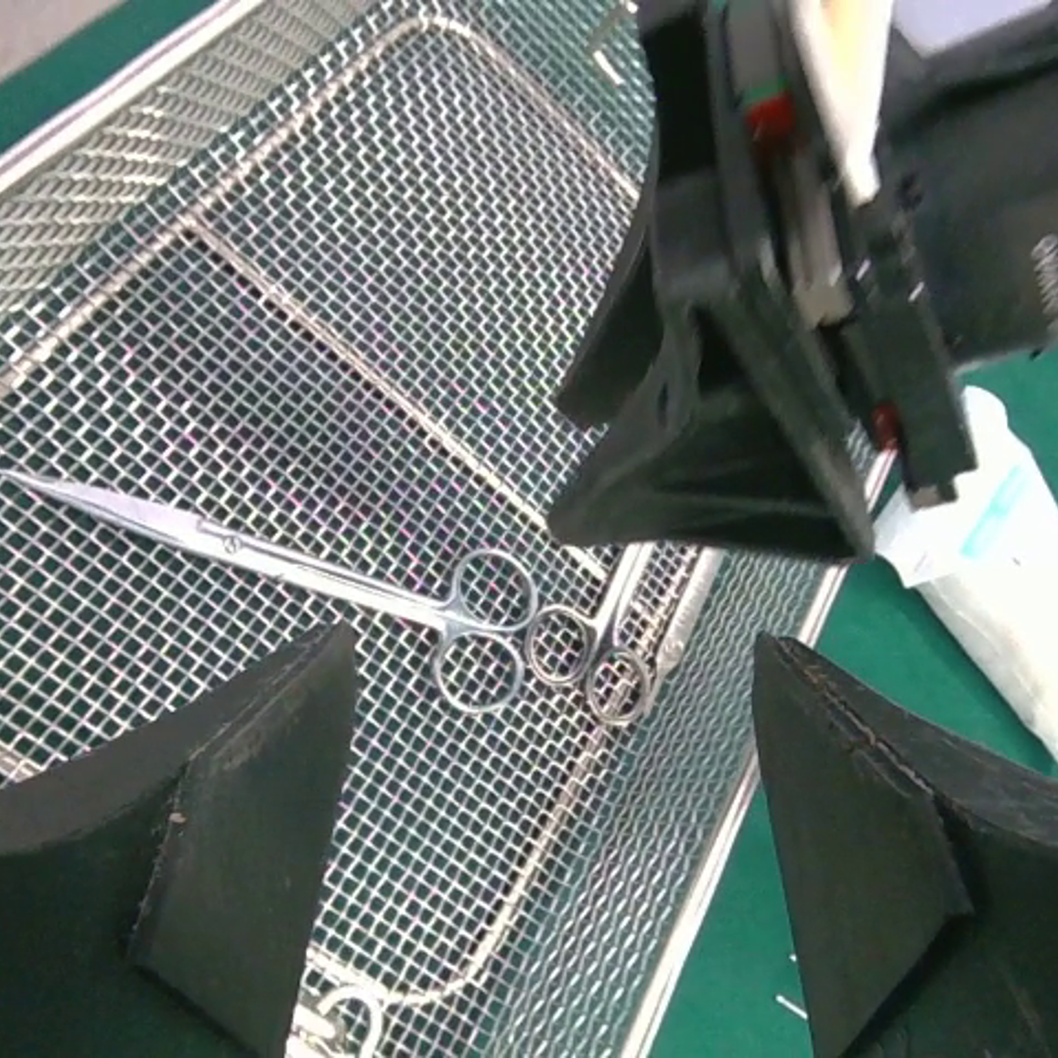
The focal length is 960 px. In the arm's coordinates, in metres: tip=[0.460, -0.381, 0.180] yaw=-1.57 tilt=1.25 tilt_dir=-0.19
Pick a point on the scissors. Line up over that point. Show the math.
Scissors: at (166, 523)
Spot straight below the gripper: (294, 747)
Offset right in the image ≈ -0.044 m
Offset up in the image ≈ 0.058 m
Image right, in the arm's axes = (cos(yaw), sin(yaw)) = (cos(-1.57), sin(-1.57)) = (0.001, -1.000)
Image up, in the arm's axes = (-sin(yaw), cos(yaw)) = (1.000, 0.001)
Move = offset right × image right + offset up × image up = -0.044 × (0.001, -1.000) + 0.058 × (1.000, 0.001) = (0.058, 0.044) m
Target = tip + move = (0.460, -0.381) + (0.058, 0.044) = (0.518, -0.337) m
Length of the move = √(0.058² + 0.044²) = 0.073 m
Lined up to begin with (within 0.02 m)? 0.073 ≥ 0.02, so no
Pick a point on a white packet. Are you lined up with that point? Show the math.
White packet: at (1043, 618)
Spot straight below the gripper: (294, 747)
Offset right in the image ≈ 0.316 m
Offset up in the image ≈ 0.070 m
Image right, in the arm's axes = (cos(yaw), sin(yaw)) = (cos(-1.57), sin(-1.57)) = (0.001, -1.000)
Image up, in the arm's axes = (-sin(yaw), cos(yaw)) = (1.000, 0.001)
Move = offset right × image right + offset up × image up = 0.316 × (0.001, -1.000) + 0.070 × (1.000, 0.001) = (0.070, -0.316) m
Target = tip + move = (0.460, -0.381) + (0.070, -0.316) = (0.530, -0.697) m
Length of the move = √(0.070² + (-0.316)²) = 0.324 m
Lined up (within 0.02 m)? 0.324 ≥ 0.02, so no
